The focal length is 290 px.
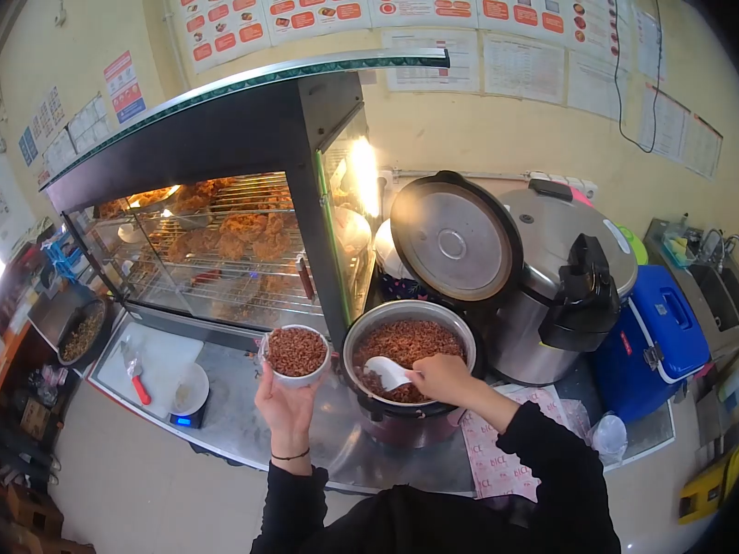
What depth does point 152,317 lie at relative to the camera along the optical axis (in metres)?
0.786

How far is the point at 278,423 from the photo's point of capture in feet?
1.037

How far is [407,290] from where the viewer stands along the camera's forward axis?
70.3cm

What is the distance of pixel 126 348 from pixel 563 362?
1.339m

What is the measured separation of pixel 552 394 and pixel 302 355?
602mm

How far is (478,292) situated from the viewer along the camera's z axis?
517mm

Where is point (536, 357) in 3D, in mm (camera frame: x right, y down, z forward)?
(389, 185, 559)

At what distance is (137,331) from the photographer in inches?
31.52

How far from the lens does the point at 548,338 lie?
411mm

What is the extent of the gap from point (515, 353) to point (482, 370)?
0.342 feet

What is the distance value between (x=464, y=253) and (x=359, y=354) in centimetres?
26.5

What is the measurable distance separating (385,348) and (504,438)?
0.277 m

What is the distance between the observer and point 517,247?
391 millimetres

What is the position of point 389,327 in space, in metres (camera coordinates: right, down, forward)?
(0.042, 0.106, 0.591)

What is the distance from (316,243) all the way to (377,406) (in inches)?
10.57

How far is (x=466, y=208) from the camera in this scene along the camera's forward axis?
0.428 metres

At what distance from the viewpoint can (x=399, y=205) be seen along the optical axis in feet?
1.763

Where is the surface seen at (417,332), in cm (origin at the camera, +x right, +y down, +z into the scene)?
(9.7, 11.2, 56.4)
